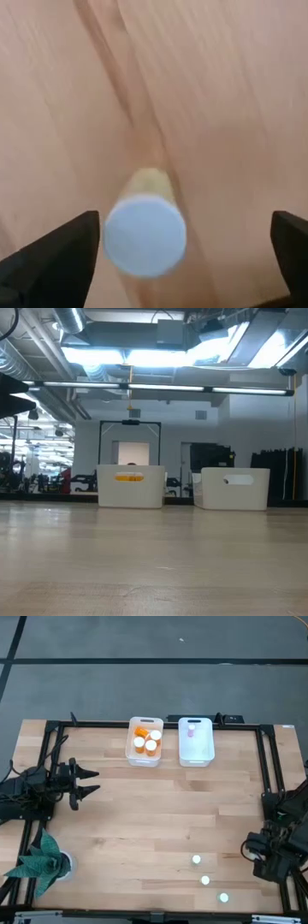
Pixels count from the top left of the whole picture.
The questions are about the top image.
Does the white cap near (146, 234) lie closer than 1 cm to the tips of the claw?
no
